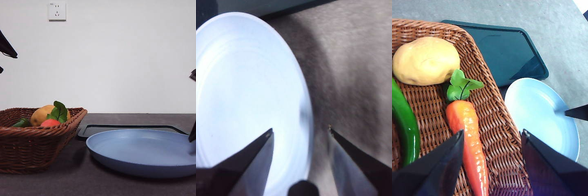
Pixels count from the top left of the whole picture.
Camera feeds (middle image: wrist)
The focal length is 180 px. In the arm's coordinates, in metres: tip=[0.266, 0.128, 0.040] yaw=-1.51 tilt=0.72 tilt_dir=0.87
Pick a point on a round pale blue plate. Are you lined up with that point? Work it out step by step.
Round pale blue plate: at (227, 102)
Where the gripper would land if it went straight down: (311, 139)
Offset right in the picture ~ -0.106 m
Offset up in the picture ~ 0.032 m
Picture right, in the arm's axes = (cos(yaw), sin(yaw)) = (cos(-1.51), sin(-1.51)) = (0.061, -0.998)
Picture up, in the arm's axes = (-sin(yaw), cos(yaw)) = (0.998, 0.061)
Move = offset right * picture right + offset up * picture up = -0.106 * (0.061, -0.998) + 0.032 * (0.998, 0.061) = (0.025, 0.108) m
New position = tip + move = (0.266, 0.128) + (0.025, 0.108) = (0.291, 0.236) m
Length of the move = sqrt(0.025**2 + 0.108**2) = 0.111 m
Lined up (within 0.02 m)? 0.111 >= 0.02, so no
